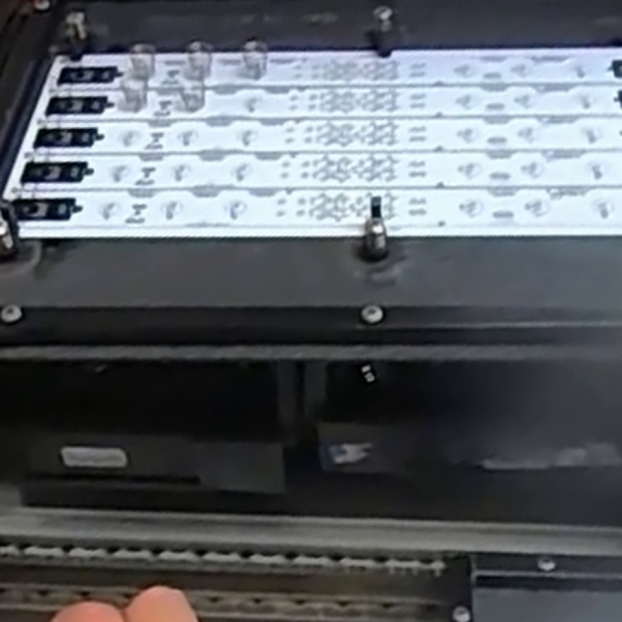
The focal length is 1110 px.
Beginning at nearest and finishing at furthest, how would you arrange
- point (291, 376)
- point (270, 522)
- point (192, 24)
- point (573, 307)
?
point (573, 307)
point (291, 376)
point (270, 522)
point (192, 24)

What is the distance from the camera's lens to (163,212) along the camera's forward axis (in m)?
0.433

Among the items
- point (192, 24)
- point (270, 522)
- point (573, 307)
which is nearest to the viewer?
point (573, 307)

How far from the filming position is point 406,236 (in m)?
0.415

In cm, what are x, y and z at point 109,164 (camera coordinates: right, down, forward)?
(-8.2, -6.0, 45.6)

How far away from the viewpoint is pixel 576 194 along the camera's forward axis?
423mm

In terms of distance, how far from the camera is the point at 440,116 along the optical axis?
461 mm

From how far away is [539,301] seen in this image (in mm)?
375

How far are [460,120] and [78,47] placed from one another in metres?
0.178

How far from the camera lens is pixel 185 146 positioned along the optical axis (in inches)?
18.13

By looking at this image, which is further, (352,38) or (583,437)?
(352,38)

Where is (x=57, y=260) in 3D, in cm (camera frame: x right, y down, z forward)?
(-9.5, -1.9, 42.0)

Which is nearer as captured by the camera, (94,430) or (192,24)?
(94,430)

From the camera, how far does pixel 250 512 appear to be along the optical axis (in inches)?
18.34

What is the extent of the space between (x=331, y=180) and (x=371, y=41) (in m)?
0.094

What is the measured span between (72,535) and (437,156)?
22.0cm

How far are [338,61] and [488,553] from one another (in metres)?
0.222

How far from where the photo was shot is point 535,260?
398mm

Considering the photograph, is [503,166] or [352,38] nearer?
[503,166]

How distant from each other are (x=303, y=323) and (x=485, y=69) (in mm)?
168

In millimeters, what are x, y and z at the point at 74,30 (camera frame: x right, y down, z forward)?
(-107, -128, 505)

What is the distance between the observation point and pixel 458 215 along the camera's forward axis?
1.380 ft

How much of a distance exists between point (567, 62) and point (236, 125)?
0.481ft
